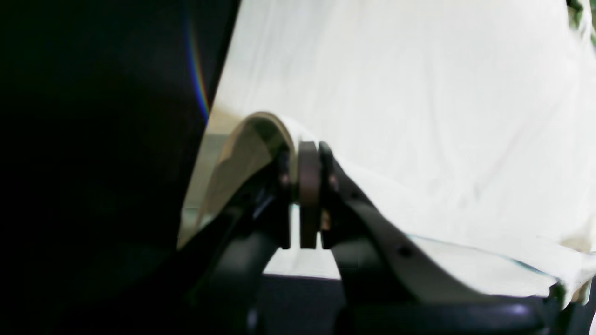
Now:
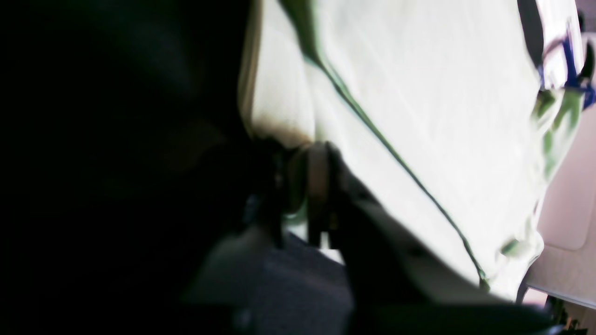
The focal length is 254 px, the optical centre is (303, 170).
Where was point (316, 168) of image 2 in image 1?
moved
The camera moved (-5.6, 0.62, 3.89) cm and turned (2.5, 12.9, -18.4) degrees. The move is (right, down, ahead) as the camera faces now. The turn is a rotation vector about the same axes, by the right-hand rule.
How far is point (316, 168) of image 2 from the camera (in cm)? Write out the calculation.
In image 1: it moved, so can't triangulate
Estimated depth ≈ 9.7 cm
